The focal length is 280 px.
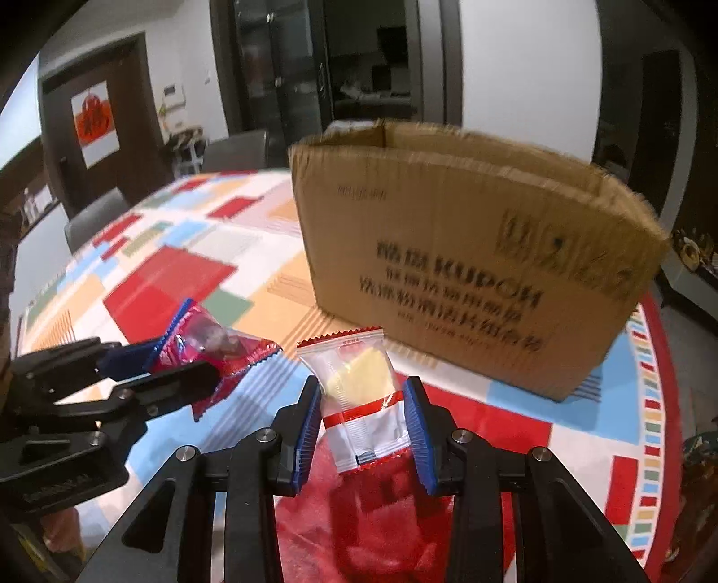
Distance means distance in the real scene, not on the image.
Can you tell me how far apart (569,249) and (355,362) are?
4.57 inches

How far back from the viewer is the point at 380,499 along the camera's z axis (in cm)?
14.4

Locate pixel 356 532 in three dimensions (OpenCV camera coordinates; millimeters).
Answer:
(-4, 137, 129)

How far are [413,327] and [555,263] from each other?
0.113 meters

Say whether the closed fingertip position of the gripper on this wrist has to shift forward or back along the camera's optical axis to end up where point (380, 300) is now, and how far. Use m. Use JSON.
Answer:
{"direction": "forward", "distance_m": 0.072}

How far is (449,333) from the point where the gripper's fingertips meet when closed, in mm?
84

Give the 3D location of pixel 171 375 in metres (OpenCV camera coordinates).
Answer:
(-0.085, 0.029, 0.098)

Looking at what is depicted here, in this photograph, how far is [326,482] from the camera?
0.154 meters

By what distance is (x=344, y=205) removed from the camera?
0.159 meters

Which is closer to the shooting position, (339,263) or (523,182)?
(523,182)

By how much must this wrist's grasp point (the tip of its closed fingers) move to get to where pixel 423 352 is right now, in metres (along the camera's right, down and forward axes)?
(0.049, -0.001, 0.094)

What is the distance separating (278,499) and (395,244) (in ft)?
0.594

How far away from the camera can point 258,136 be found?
26.51 inches

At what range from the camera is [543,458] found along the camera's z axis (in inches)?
2.39

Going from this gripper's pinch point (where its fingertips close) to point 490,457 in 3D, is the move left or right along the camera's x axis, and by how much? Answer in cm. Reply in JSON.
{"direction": "right", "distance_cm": 3.6}

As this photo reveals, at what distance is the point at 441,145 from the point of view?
225 mm

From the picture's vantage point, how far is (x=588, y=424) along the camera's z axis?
6.02 inches

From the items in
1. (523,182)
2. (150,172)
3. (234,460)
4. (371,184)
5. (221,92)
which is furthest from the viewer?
(150,172)

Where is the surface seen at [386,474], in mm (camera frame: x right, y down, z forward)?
(15, 107, 156)

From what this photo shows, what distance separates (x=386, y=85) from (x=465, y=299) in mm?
3877

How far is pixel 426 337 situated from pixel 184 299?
0.290 m

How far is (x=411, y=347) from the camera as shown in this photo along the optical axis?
0.227m

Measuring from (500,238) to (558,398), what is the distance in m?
0.143

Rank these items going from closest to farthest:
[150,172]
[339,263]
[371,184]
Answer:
[371,184] → [339,263] → [150,172]

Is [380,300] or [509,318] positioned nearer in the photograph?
[509,318]

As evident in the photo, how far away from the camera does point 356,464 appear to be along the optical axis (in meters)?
0.104

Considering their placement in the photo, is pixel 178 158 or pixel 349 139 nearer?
pixel 349 139
